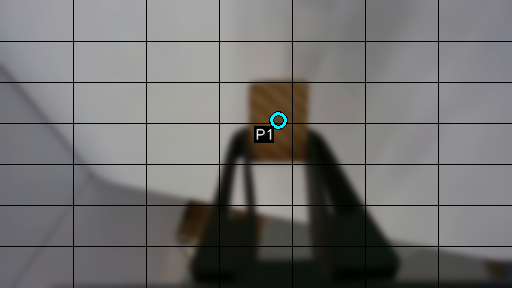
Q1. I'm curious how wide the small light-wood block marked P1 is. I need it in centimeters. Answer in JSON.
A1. {"estimate_cm": 2.5}

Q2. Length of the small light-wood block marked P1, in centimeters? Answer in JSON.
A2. {"estimate_cm": 3.5}

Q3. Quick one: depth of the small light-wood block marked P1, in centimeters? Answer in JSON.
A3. {"estimate_cm": 10.9}

